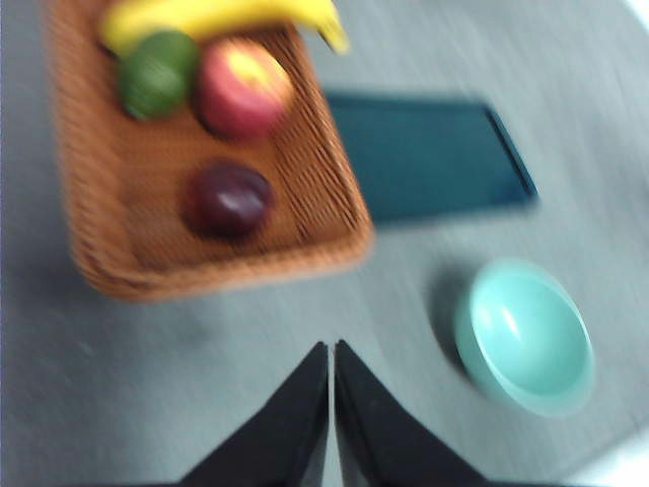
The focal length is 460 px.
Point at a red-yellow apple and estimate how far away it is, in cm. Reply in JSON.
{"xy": [244, 88], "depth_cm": 34.2}
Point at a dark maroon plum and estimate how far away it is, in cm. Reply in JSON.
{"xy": [230, 201], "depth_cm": 31.0}
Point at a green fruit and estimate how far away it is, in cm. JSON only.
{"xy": [158, 74], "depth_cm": 33.9}
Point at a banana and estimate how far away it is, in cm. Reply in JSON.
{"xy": [218, 16], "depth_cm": 38.3}
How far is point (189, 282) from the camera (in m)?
0.277
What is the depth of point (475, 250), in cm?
46.6
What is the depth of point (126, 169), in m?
0.345
